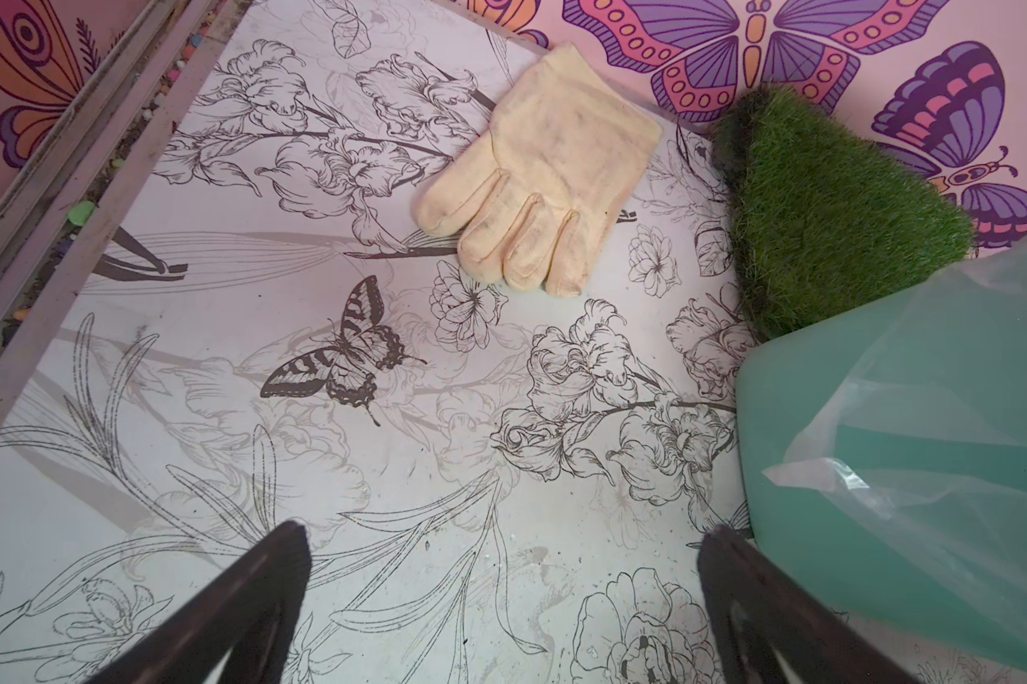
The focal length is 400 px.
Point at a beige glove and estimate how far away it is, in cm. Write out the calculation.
Pixel: (543, 181)
Endpoints: (486, 132), (608, 230)
Size in the image = √((608 − 486)² + (230 − 132)²) = 156 px
Physical size ≈ 12.4 cm
Distance from the camera = focal length × physical size ÷ size in the image = 400 × 12.4 ÷ 156 = 31.8 cm
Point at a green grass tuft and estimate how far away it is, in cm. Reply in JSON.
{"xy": [845, 228], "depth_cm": 41.0}
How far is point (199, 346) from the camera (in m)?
0.221
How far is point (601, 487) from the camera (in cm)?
27.6
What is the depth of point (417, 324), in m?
0.267
